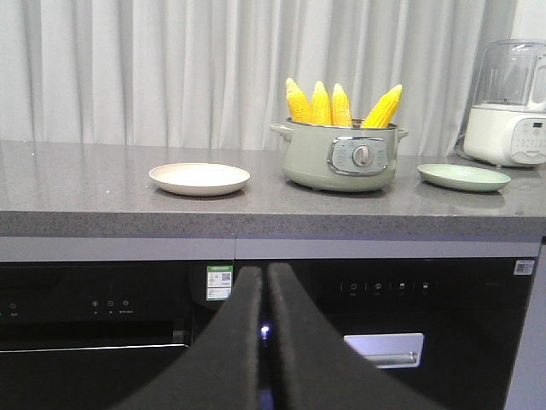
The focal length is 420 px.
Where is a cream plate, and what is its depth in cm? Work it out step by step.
Position in the image: (217, 184)
Edges: (153, 179), (247, 179)
Size in the image = 247 - 153 = 94 px
Real size ≈ 18.0 cm
Distance from the camera = focal length · real size / size in the image = 420 · 18.0 / 94 = 80.4 cm
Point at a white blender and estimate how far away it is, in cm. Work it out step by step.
Position in the image: (505, 136)
Edges: (504, 40), (504, 165)
Size in the image = 165 - 40 = 125 px
Real size ≈ 36.5 cm
Distance from the camera = focal length · real size / size in the image = 420 · 36.5 / 125 = 122.6 cm
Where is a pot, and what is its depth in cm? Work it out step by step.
Position in the image: (325, 157)
Edges: (283, 153), (395, 158)
Size in the image = √((395 - 283)² + (158 - 153)²) = 112 px
Real size ≈ 22.2 cm
Distance from the camera = focal length · real size / size in the image = 420 · 22.2 / 112 = 83.2 cm
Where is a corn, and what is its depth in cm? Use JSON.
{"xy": [380, 115], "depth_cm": 89.5}
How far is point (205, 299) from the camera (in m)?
0.746
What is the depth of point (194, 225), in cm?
69.1
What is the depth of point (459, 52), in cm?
132.9
